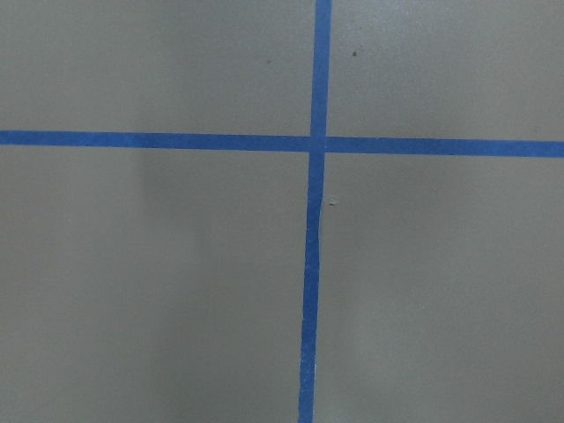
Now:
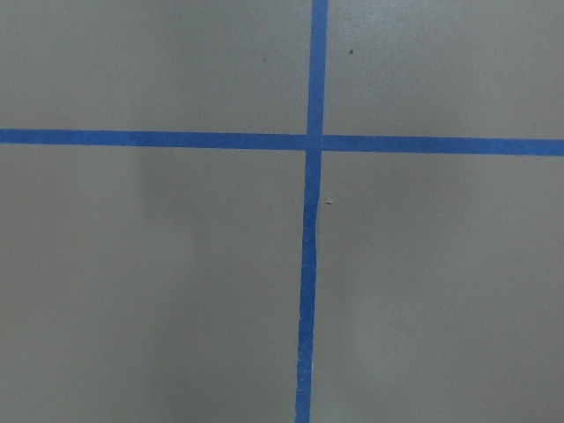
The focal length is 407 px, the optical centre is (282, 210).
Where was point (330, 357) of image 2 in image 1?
[334, 357]
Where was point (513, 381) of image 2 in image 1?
[515, 381]
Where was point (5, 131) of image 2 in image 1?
[9, 133]
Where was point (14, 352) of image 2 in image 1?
[17, 353]
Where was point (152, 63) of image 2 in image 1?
[156, 65]
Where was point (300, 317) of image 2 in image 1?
[304, 318]
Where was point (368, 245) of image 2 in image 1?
[371, 246]
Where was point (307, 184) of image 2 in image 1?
[310, 186]
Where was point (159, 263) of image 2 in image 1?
[162, 264]
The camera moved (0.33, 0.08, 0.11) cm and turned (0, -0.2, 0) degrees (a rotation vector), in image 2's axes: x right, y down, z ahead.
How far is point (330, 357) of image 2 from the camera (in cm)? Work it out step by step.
Same point in image 1: (334, 357)
Lens distortion: small
Without the rotation = (334, 357) rotated by (0, 0.2, 0) degrees = (335, 357)
Parallax in x = 335 - 330 = 5 px, too small to triangulate
Depth by eye: about 27.1 cm
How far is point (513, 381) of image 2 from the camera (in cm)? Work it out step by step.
Same point in image 1: (515, 381)
Lens distortion: small
Without the rotation = (515, 381) rotated by (0, 0.2, 0) degrees = (517, 381)
Parallax in x = 517 - 513 = 4 px, too small to triangulate
Depth by eye: about 26.3 cm
